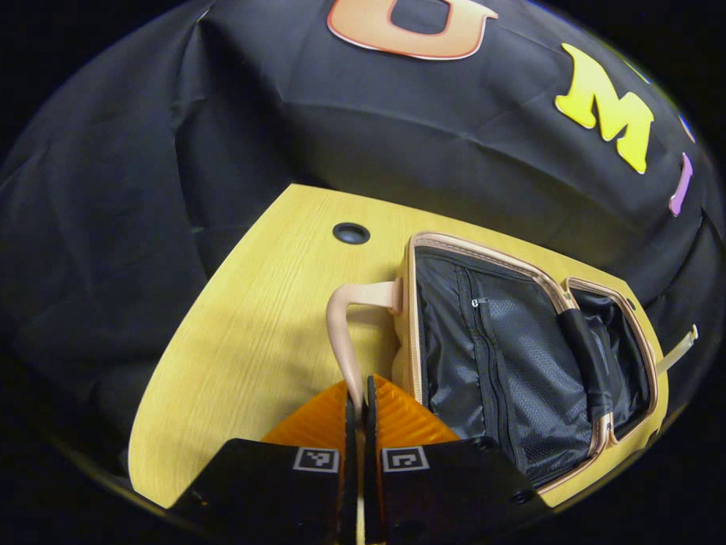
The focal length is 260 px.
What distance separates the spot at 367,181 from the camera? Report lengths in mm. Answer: Maybe 445 mm.
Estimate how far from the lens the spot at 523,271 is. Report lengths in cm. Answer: That's 29.4 cm.
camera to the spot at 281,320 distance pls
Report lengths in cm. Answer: About 20.5 cm from the camera.
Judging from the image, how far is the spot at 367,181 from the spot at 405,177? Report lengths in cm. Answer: Approximately 7.1 cm.
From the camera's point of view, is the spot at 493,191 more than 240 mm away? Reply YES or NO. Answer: YES.
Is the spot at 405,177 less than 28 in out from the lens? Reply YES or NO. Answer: YES.
